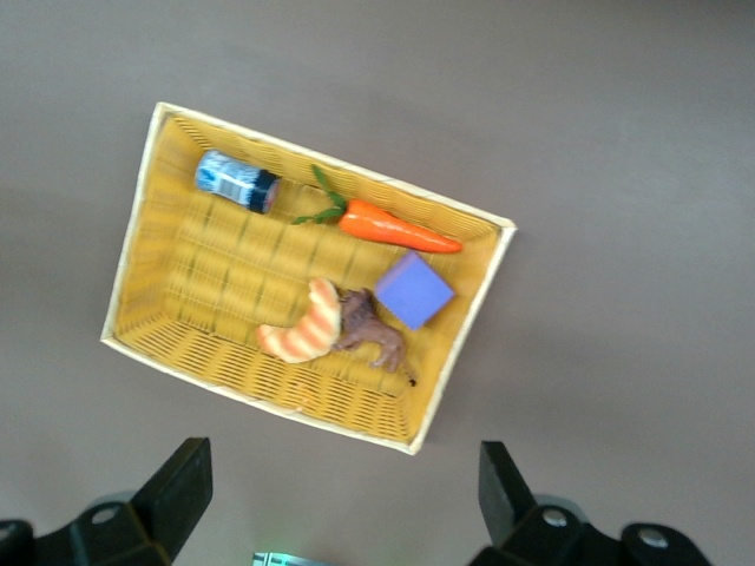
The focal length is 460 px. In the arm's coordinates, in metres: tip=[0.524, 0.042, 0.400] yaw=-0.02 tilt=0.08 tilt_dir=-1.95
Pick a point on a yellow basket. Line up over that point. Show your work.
Yellow basket: pixel (210, 270)
Spot straight below the gripper: (377, 272)
Gap right in the picture ≈ -0.201 m
Gap up in the picture ≈ 0.005 m
Picture right, in the arm's axes = (cos(yaw), sin(yaw)) = (cos(-0.02), sin(-0.02)) = (1.000, -0.020)
Picture up, in the arm's axes = (-sin(yaw), cos(yaw)) = (0.020, 1.000)
Move = gap right × picture right + gap up × picture up = -0.201 × (1.000, -0.020) + 0.005 × (0.020, 1.000) = (-0.201, 0.009) m
New position = tip + move = (0.524, 0.042) + (-0.201, 0.009) = (0.323, 0.051) m
Length of the move = √((-0.201)² + 0.009²) = 0.201 m
Lined up already (within 0.02 m)? 0.201 ≥ 0.02, so no
